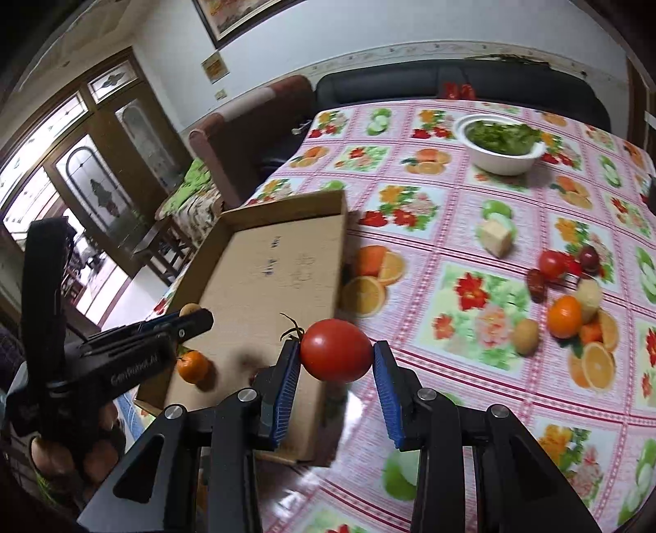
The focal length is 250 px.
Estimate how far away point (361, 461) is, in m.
0.15
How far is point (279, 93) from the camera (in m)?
1.26
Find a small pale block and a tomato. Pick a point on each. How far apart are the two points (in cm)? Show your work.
Small pale block: at (495, 238), depth ≈ 20.7 cm
Tomato: at (335, 352), depth ≈ 10.6 cm
Difference in the image plane ≈ 17.1 cm
Depth difference = 20.7 - 10.6 = 10.1 cm
Distance = √(difference in the image plane² + depth difference²) = √(17.1² + 10.1²) = 19.9 cm
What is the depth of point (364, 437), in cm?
16.3
